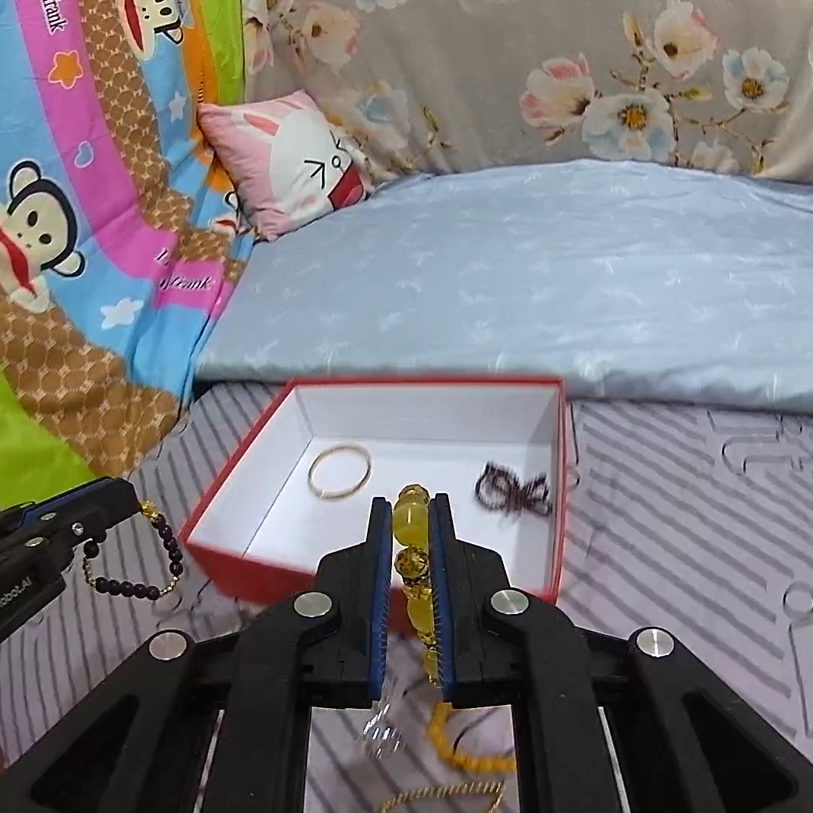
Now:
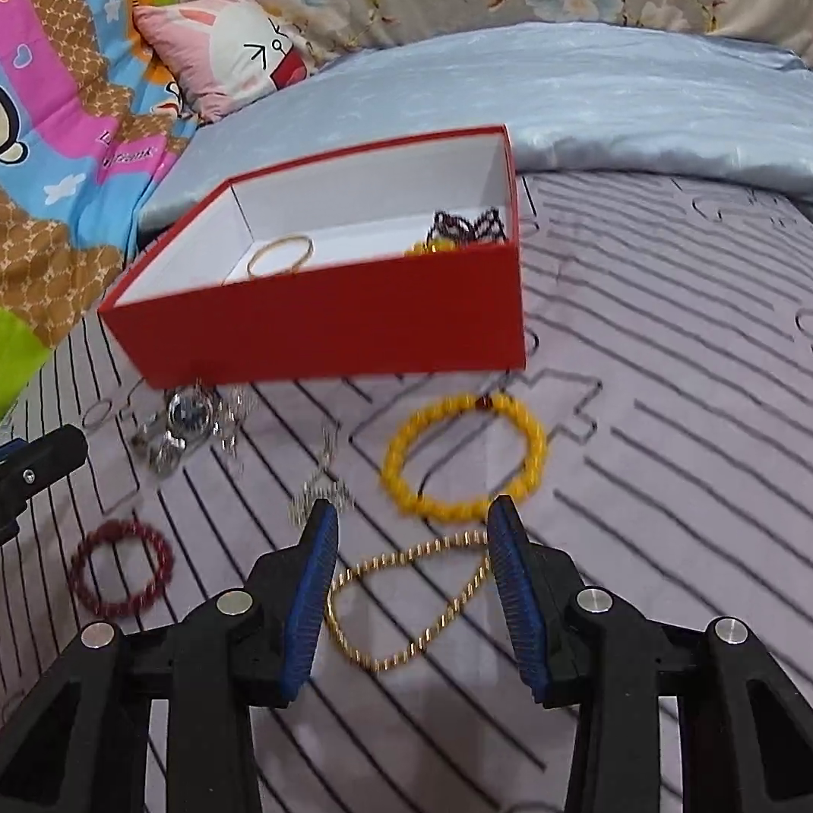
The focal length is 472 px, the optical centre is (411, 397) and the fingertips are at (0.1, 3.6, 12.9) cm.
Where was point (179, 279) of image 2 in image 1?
[246, 501]
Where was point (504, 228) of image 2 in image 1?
[549, 493]
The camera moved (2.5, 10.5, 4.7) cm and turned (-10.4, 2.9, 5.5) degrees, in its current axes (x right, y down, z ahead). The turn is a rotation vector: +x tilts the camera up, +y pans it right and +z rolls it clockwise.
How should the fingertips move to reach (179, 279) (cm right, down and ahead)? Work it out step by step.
Same point in image 1: (246, 501)
Lens distortion: too large to triangulate
Estimated depth ≈ 29.3 cm
Right of the camera ≈ -16.1 cm
Down from the camera ≈ -8.2 cm
Offset = (right, down, depth) - fingertips = (-16.1, -8.2, 29.3) - (0.1, 3.6, 12.9) = (-16.2, -11.8, 16.4) cm
Is that point where the fingertips would close? no
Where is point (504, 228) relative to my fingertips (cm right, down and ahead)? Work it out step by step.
Same point in image 1: (549, 493)
Lens distortion: too large to triangulate
Estimated depth ≈ 29.8 cm
Right of the camera ≈ 6.3 cm
Down from the camera ≈ -11.3 cm
Offset = (right, down, depth) - fingertips = (6.3, -11.3, 29.8) - (0.1, 3.6, 12.9) = (6.2, -14.9, 16.9) cm
Is that point where the fingertips would close? no
